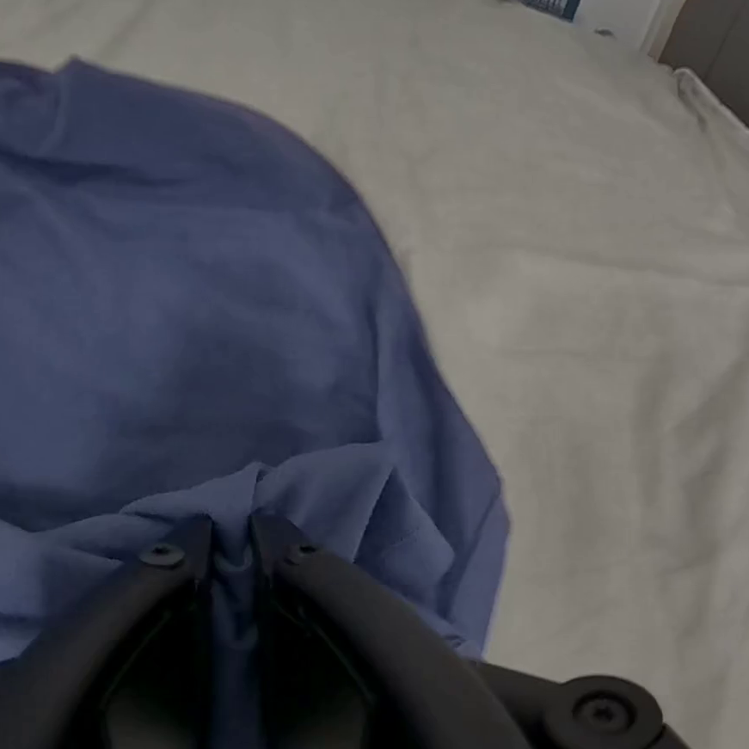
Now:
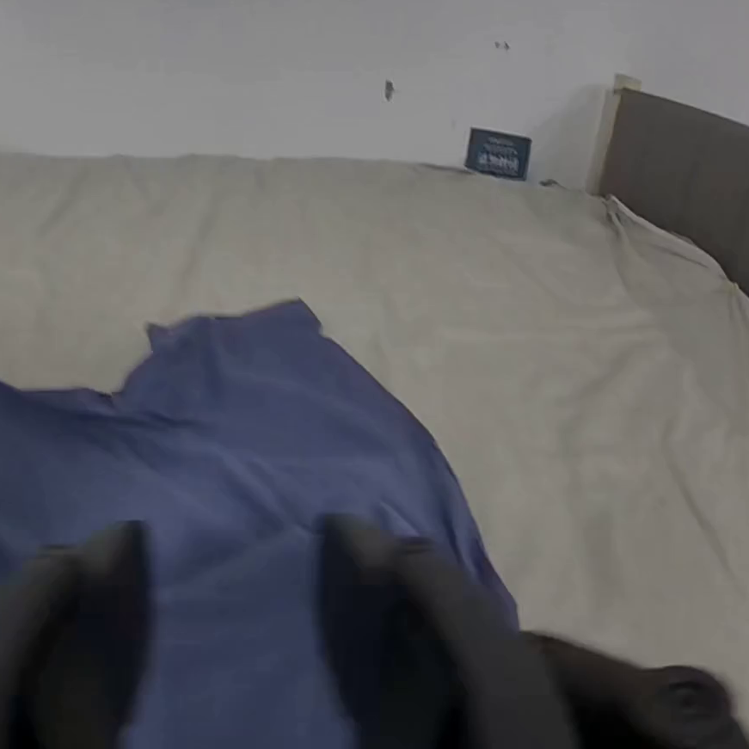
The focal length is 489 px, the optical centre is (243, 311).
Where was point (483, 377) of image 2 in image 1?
[585, 370]
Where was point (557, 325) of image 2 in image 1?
[671, 260]
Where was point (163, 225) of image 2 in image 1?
[53, 41]
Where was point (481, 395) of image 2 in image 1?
[583, 418]
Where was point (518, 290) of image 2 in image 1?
[611, 184]
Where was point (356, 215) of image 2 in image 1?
[361, 30]
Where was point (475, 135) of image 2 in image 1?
out of view
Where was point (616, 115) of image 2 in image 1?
out of view
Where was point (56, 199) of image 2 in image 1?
out of view
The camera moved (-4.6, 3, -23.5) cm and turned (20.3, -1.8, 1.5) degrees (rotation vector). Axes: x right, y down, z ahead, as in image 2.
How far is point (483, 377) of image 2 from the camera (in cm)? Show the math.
Same point in image 1: (585, 370)
Lens distortion: too large to triangulate
Depth by eye ~ 40.4 cm
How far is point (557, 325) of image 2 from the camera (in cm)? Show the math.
Same point in image 1: (671, 260)
Lens distortion: too large to triangulate
Depth by eye ~ 47.9 cm
